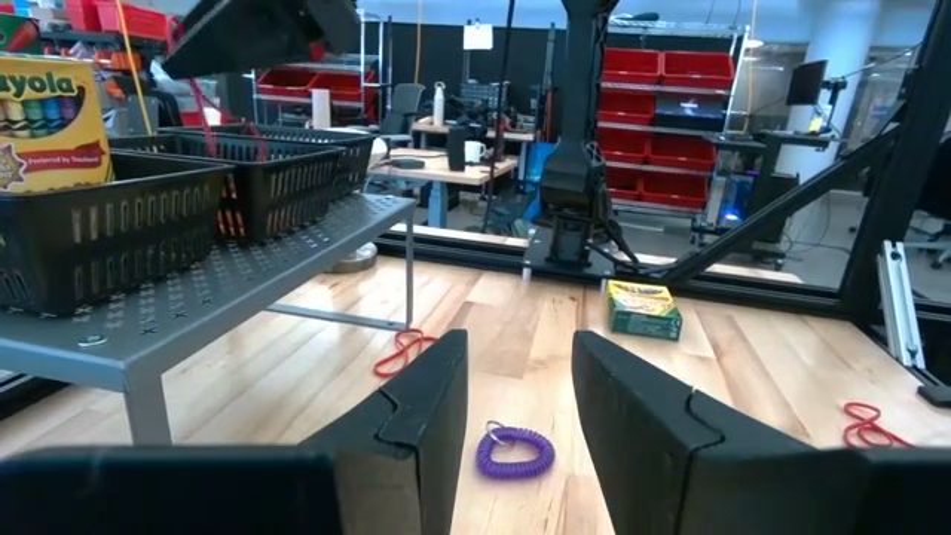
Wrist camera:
How far across, left or right, is the yellow-green crayon box located at (54, 146) from the jaws? In metres, please. Reply in plain English. Relative to the jaws, the side-to-side position of the yellow-green crayon box located at (54, 146) is 0.216 metres to the left.
Identify whether the yellow-and-green cardboard crayon box located at (642, 309) is left or right of the gripper in the image. Reply in plain English. To bring the tool in line with the yellow-and-green cardboard crayon box located at (642, 309), nudge it right.
Need depth of the yellow-and-green cardboard crayon box located at (642, 309) from the camera. In metres, please. Reply in plain English. The yellow-and-green cardboard crayon box located at (642, 309) sits 0.522 metres from the camera.
From the camera, how far is the yellow-green crayon box located at (54, 146)? In metres, please. Reply in plain English. Along the camera's viewing axis, the yellow-green crayon box located at (54, 146) is 0.230 metres out.
